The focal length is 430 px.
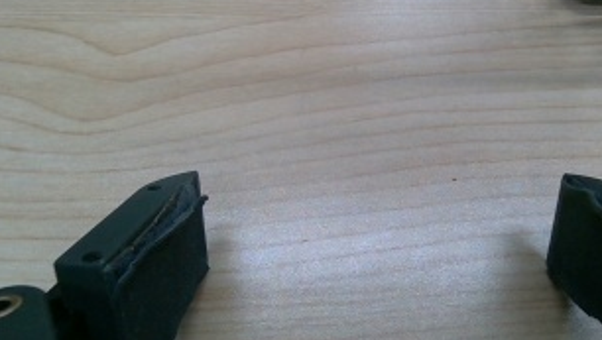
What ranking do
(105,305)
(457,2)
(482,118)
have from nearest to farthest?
(105,305)
(482,118)
(457,2)

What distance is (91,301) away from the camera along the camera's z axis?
62 mm

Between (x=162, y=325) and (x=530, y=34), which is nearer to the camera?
(x=162, y=325)

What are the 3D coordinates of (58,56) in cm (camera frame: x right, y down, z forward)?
(-7.4, -3.5, 13.8)

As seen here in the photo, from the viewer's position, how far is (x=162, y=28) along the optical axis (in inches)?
5.55

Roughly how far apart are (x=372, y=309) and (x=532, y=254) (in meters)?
0.04

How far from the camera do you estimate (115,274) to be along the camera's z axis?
2.45 inches

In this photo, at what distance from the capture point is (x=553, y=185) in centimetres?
10.5

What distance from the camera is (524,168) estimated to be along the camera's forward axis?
0.11 metres

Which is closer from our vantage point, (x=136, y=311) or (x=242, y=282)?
(x=136, y=311)

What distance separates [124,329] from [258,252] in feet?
0.14

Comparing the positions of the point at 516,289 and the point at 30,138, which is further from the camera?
the point at 30,138

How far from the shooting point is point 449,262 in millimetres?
97

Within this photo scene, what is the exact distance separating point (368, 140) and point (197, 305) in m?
0.06

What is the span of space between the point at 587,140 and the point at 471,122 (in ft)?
0.10

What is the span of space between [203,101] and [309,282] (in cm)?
6.1

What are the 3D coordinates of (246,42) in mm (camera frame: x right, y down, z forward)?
(-16, -39, 136)

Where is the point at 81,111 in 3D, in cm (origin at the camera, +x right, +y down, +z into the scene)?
(-6.2, -1.7, 12.7)

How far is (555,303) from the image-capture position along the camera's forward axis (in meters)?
0.09

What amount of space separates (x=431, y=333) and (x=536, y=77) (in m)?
0.08

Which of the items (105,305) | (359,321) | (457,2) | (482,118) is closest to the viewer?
(105,305)

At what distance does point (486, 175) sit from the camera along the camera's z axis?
4.24 inches

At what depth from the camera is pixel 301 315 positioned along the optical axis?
94 mm
